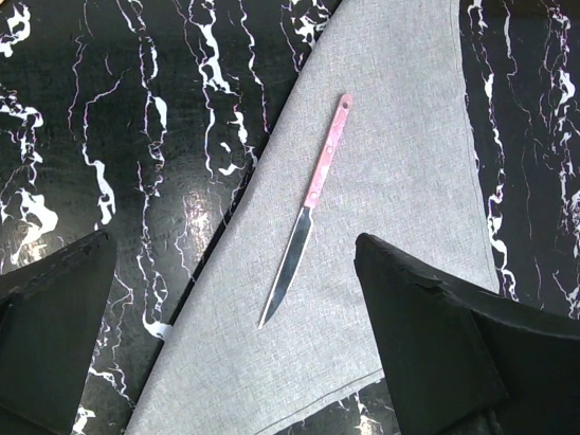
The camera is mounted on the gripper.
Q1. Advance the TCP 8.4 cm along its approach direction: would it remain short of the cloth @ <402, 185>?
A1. yes

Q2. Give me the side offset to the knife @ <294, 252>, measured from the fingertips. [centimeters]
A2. right: 5.0

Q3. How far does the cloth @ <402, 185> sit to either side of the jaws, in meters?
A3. right: 0.167

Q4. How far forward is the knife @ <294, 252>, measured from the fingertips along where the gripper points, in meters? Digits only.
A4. 0.124

